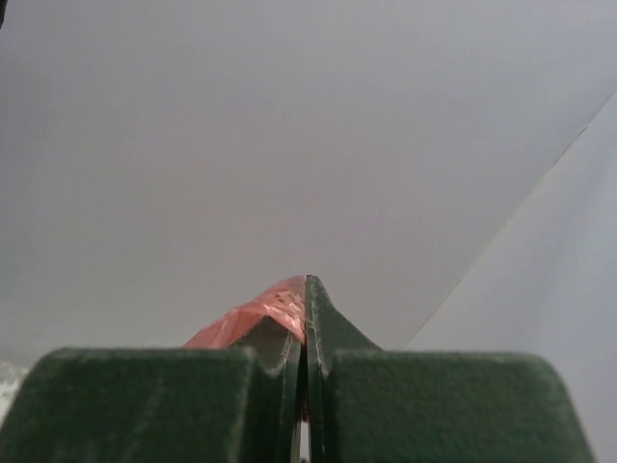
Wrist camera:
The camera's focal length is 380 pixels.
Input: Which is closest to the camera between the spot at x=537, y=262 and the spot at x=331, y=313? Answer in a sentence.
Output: Of the spot at x=537, y=262 and the spot at x=331, y=313, the lower depth value goes to the spot at x=331, y=313.
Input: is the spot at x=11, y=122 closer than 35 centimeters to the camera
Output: No
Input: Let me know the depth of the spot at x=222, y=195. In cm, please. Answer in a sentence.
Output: The spot at x=222, y=195 is at a depth of 57.7 centimeters.
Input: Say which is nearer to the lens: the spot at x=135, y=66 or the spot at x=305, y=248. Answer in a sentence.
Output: Between the spot at x=135, y=66 and the spot at x=305, y=248, the lens is nearest to the spot at x=135, y=66.
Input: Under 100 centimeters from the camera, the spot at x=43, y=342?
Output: Yes
